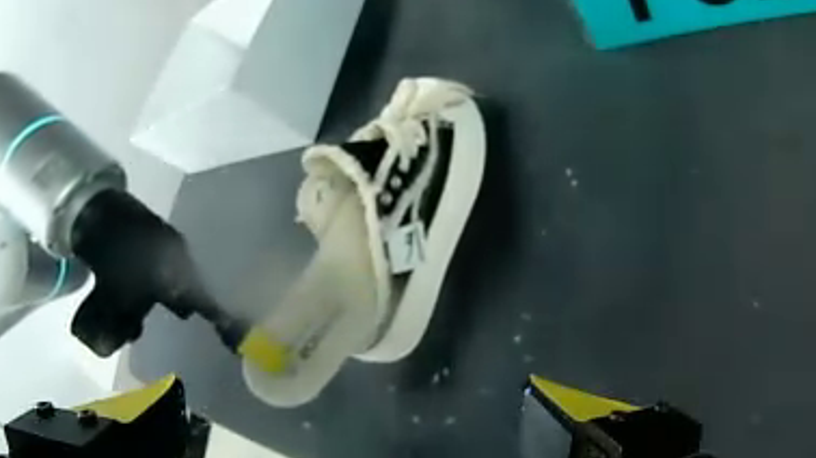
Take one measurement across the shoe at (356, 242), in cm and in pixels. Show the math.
Actual size ~ 12.0 cm
Edges: (307, 228), (448, 268)
Size in the image = sqrt((448 - 307)**2 + (268 - 228)**2) = 147 px
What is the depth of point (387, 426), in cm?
35.2
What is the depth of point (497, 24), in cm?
44.5
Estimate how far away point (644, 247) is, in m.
0.27
